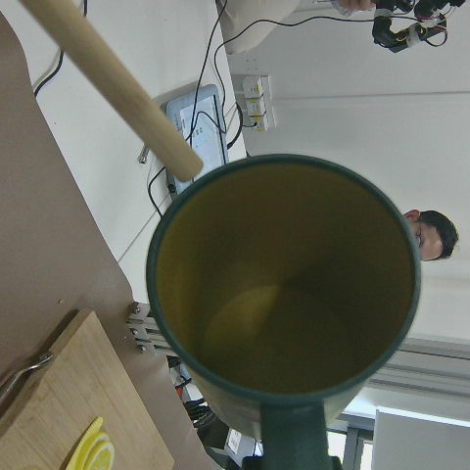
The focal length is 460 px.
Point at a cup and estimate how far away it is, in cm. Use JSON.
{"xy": [283, 269], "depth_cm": 17.5}
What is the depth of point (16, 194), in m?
0.39
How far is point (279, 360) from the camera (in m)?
0.17
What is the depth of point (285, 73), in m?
2.38
